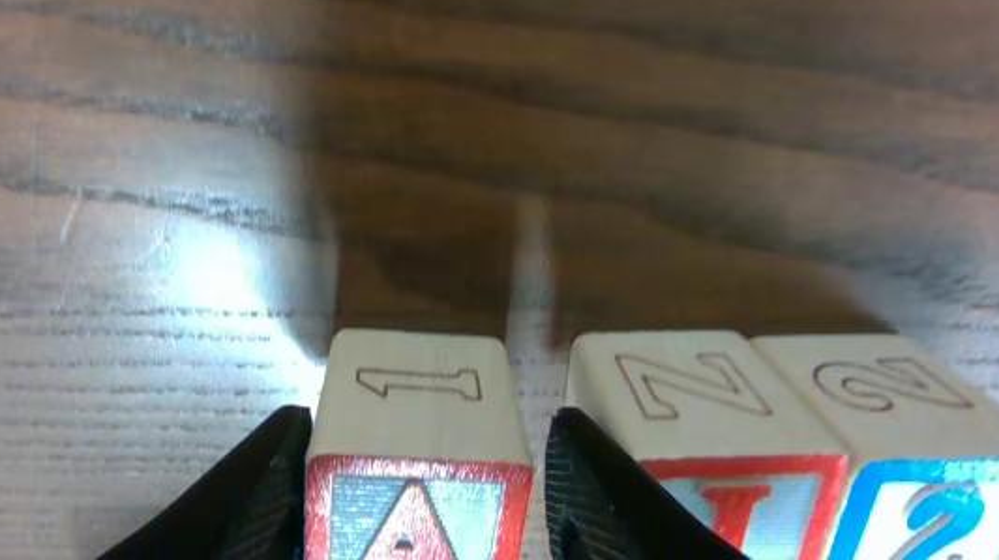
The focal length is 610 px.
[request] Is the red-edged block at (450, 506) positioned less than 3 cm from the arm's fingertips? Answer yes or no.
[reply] yes
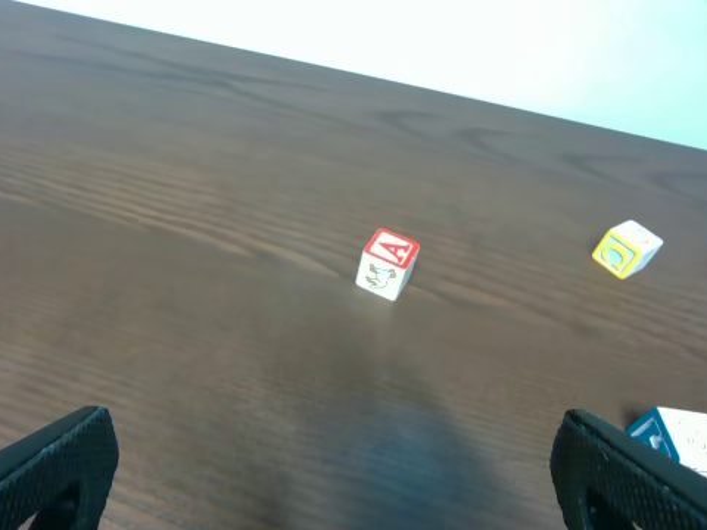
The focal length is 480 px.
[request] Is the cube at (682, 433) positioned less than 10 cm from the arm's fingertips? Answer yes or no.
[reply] no
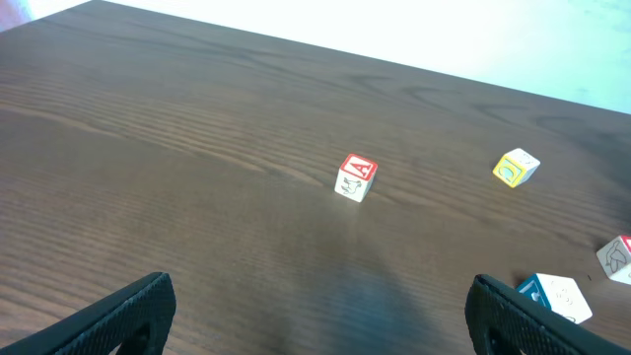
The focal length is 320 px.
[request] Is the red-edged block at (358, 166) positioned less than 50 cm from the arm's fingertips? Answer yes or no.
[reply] yes
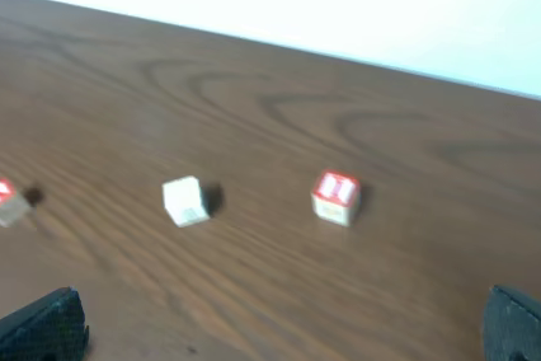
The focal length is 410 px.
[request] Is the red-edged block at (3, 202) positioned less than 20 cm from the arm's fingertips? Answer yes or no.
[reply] no
